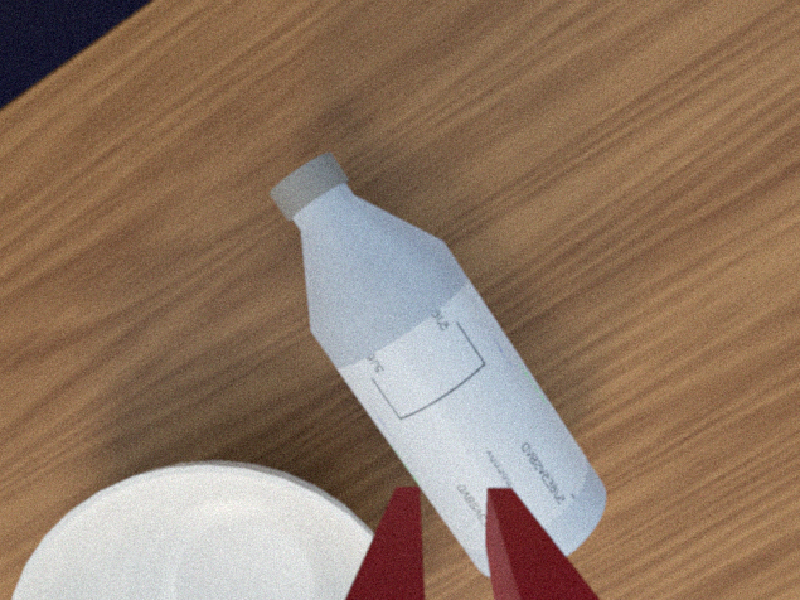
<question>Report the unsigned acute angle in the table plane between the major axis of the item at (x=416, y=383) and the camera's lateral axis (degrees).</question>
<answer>56 degrees</answer>
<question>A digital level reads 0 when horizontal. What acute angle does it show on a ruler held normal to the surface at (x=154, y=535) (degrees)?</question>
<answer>55 degrees</answer>
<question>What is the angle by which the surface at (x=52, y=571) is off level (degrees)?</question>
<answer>67 degrees</answer>
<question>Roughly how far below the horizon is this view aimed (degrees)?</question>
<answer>82 degrees</answer>
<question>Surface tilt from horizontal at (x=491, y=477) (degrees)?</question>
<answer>3 degrees</answer>
